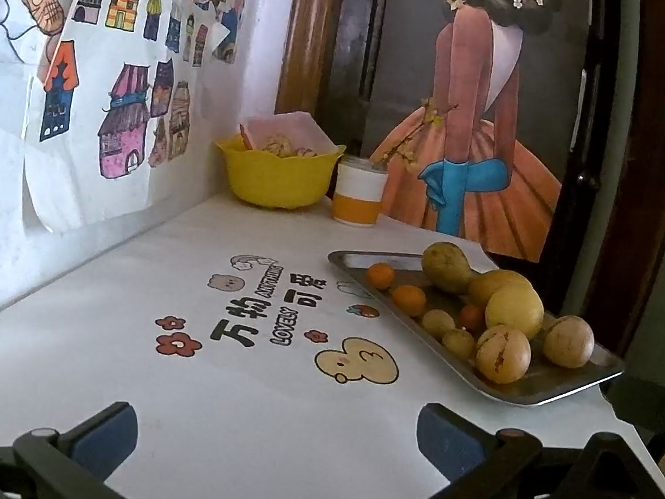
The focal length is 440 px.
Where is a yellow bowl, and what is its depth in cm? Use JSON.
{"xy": [265, 179], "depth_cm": 64.4}
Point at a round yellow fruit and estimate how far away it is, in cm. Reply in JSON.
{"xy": [515, 304], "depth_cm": 33.8}
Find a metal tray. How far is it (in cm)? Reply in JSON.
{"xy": [547, 382], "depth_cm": 29.4}
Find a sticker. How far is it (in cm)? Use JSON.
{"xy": [360, 360], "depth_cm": 30.5}
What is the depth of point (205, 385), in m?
0.250
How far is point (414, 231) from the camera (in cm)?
74.5
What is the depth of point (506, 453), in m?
0.079
